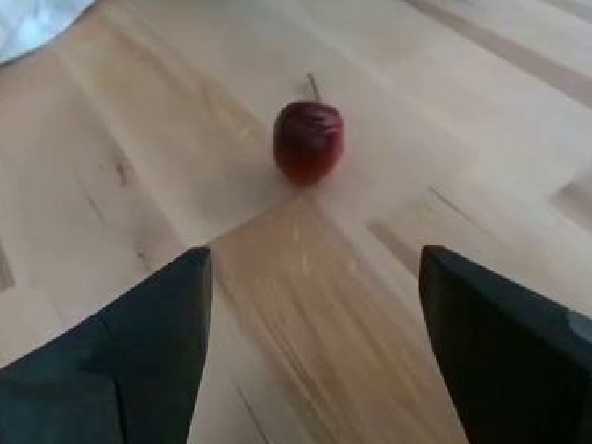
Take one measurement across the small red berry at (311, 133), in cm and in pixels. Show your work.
Real span: about 2.4 cm
Endpoints: (282, 173), (331, 107)
Apparent span = sqrt((331 - 282)^2 + (173 - 107)^2) = 82 px
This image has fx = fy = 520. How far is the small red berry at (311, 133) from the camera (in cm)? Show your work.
Depth = focal length * real span / apparent span = 520 * 2.4 / 82 = 15.2 cm
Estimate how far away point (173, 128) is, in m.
0.181
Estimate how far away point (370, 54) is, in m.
0.202
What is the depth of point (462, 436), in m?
0.107
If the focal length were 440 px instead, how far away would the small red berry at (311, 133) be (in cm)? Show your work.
Depth = focal length * real span / apparent span = 440 * 2.4 / 82 = 12.9 cm
